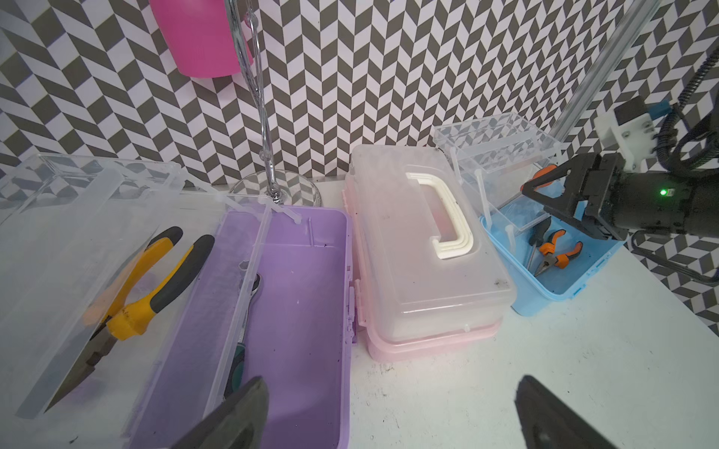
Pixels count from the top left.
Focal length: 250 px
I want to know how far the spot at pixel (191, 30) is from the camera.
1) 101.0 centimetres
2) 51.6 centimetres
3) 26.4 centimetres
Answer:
3) 26.4 centimetres
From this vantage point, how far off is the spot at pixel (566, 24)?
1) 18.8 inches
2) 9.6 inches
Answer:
1) 18.8 inches
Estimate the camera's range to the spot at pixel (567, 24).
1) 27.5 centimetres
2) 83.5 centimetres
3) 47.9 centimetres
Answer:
3) 47.9 centimetres
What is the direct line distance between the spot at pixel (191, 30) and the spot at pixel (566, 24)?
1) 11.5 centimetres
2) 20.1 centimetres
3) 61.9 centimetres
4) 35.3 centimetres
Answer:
3) 61.9 centimetres
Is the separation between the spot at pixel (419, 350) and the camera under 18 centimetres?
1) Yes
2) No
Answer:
2) No
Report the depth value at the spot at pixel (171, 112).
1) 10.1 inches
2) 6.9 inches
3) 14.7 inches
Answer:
3) 14.7 inches
